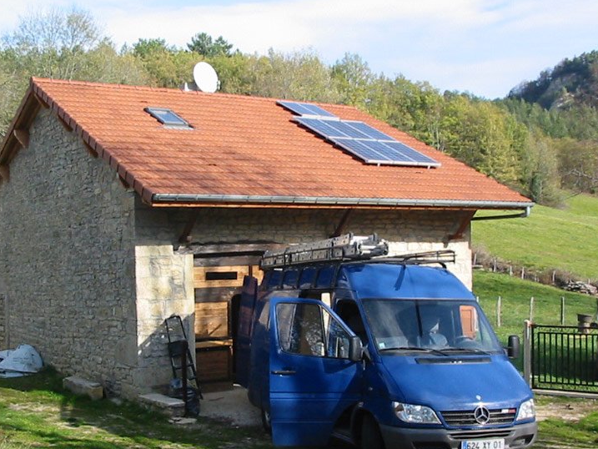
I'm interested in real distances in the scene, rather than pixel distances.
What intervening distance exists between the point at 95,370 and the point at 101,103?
5.15 metres

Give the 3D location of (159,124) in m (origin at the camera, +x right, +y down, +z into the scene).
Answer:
(-2.64, -1.89, 15.38)

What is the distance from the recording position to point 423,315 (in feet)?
30.7

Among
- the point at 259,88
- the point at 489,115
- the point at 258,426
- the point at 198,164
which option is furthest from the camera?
the point at 489,115

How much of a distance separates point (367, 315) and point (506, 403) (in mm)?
1817

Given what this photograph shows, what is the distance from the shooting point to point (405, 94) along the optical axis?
242 feet

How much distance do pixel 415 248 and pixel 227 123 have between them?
458 centimetres

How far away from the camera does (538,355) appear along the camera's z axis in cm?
1496

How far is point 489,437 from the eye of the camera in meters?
8.11

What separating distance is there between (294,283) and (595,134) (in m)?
28.3

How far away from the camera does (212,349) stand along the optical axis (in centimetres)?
1378

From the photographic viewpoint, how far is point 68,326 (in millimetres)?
15401

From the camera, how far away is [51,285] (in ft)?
53.3

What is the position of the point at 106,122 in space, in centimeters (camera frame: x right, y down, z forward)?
(-349, -185, 1467)

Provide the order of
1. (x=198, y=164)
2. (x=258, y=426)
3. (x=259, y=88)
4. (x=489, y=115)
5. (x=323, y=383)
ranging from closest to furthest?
(x=323, y=383) → (x=258, y=426) → (x=198, y=164) → (x=259, y=88) → (x=489, y=115)

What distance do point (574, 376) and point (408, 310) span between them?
698 cm

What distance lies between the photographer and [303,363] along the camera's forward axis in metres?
9.19

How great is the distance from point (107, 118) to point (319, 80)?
42538mm

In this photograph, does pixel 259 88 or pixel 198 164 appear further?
pixel 259 88

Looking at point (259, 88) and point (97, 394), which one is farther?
point (259, 88)

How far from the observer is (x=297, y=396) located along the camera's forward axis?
354 inches

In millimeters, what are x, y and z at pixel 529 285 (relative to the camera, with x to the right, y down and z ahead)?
(9669, 2577, 34275)

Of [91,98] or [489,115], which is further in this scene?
[489,115]
